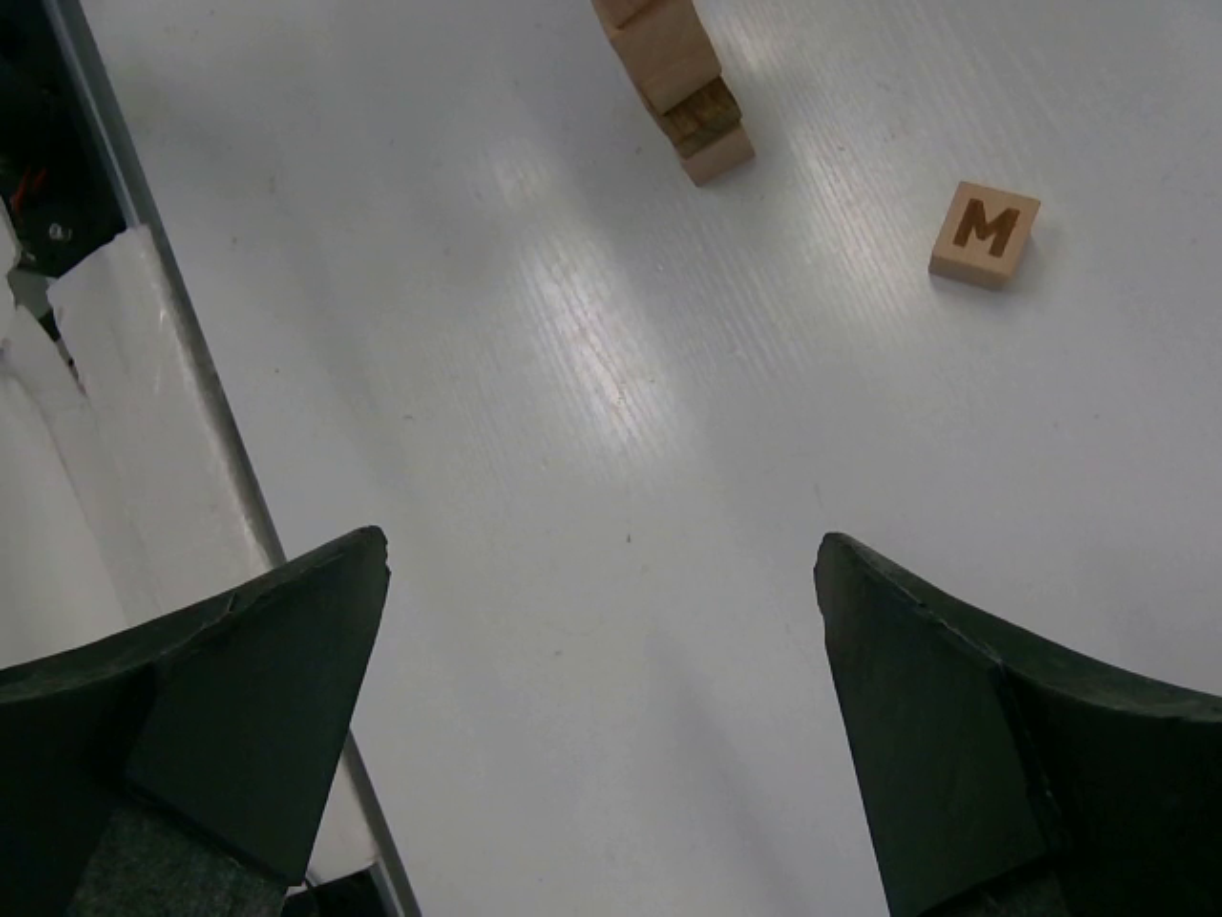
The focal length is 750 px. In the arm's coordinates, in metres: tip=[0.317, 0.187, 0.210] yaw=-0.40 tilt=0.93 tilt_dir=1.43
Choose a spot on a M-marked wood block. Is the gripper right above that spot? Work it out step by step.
M-marked wood block: pixel (986, 230)
Spot straight below the gripper: (763, 501)
Error right in the picture ≈ 0.088 m
Error up in the picture ≈ 0.103 m
Picture right, in the arm's axes = (cos(yaw), sin(yaw)) = (cos(-0.40), sin(-0.40)) = (0.921, -0.389)
Picture up, in the arm's axes = (-sin(yaw), cos(yaw)) = (0.389, 0.921)
Move = error right × picture right + error up × picture up = 0.088 × (0.921, -0.389) + 0.103 × (0.389, 0.921) = (0.121, 0.061) m
Target = tip + move = (0.317, 0.187) + (0.121, 0.061) = (0.438, 0.248) m
Distance to move = √(0.121² + 0.061²) = 0.136 m
Lined up (within 0.02 m)? 0.136 ≥ 0.02, so no
